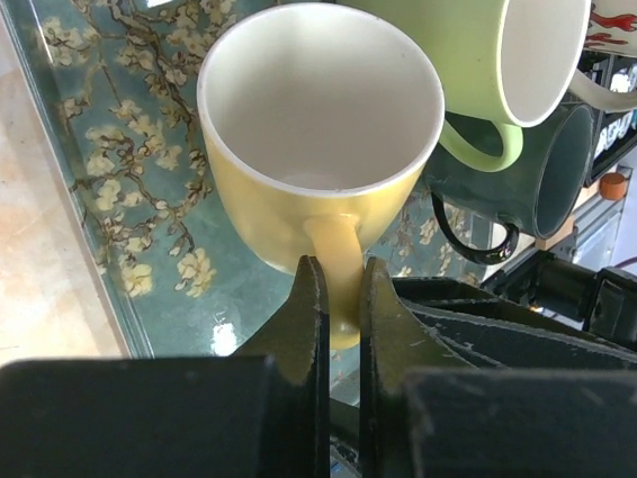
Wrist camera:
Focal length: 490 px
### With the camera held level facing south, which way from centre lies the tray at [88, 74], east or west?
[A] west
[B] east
B

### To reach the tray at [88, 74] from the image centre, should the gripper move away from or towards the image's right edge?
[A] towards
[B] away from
B

